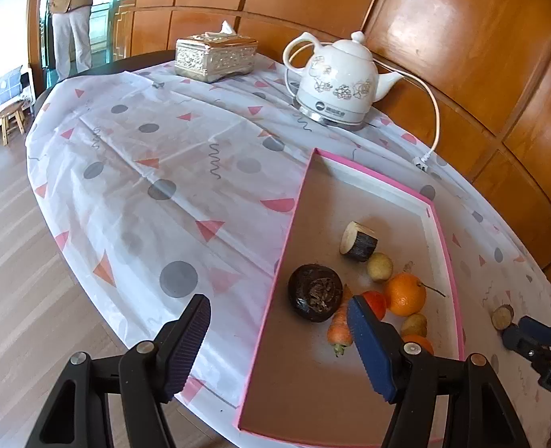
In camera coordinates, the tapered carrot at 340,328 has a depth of 161 millimeters.
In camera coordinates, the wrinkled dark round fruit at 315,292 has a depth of 170 millimeters.
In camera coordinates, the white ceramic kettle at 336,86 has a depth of 374 millimeters.
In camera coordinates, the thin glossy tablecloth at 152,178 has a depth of 236 millimeters.
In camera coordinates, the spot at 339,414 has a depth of 133 millimeters.
